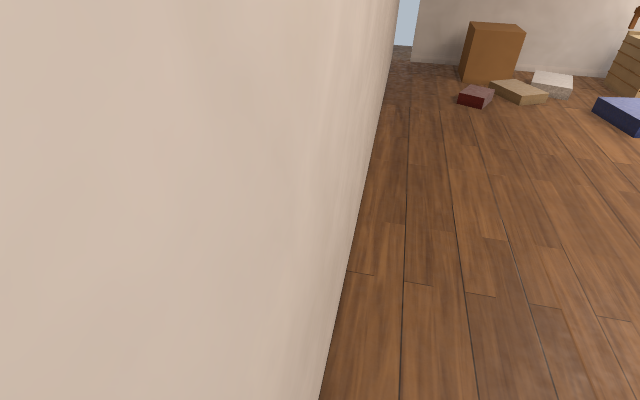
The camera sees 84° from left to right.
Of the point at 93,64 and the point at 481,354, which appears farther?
the point at 481,354

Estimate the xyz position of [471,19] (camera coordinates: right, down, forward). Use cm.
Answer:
(163.7, -195.0, 387.6)

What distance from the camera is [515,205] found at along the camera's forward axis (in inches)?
76.06

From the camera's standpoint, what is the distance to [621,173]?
88.28 inches

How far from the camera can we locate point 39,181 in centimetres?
9.4

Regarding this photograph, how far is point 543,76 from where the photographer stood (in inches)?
138.70

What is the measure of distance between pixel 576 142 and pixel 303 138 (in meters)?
2.908

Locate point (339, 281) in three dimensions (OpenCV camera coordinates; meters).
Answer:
(0.067, 0.280, 1.231)

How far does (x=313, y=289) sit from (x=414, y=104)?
279.7 centimetres

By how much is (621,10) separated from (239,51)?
487.5 centimetres

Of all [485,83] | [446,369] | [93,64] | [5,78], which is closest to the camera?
[5,78]

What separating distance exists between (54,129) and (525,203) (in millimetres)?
2202

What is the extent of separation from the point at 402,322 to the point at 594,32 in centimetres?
411.4

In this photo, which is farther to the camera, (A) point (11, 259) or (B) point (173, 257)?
(B) point (173, 257)

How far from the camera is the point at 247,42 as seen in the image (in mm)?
209

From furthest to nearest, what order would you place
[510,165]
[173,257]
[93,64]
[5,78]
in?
[510,165], [173,257], [93,64], [5,78]

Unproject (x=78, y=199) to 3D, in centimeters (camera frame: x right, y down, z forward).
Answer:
(-7.2, 0.0, 10.7)

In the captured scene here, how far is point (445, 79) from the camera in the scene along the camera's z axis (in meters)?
3.720

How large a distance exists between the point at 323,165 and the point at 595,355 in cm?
130.2

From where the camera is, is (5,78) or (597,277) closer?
(5,78)

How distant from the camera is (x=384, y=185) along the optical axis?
2.056 m

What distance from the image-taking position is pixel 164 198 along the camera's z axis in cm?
15.0

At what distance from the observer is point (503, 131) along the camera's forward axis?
270.6 centimetres
